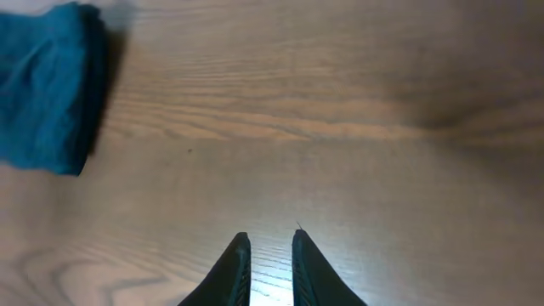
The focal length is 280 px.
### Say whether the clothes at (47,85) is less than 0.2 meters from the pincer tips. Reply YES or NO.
NO.

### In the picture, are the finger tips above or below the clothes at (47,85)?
Below.

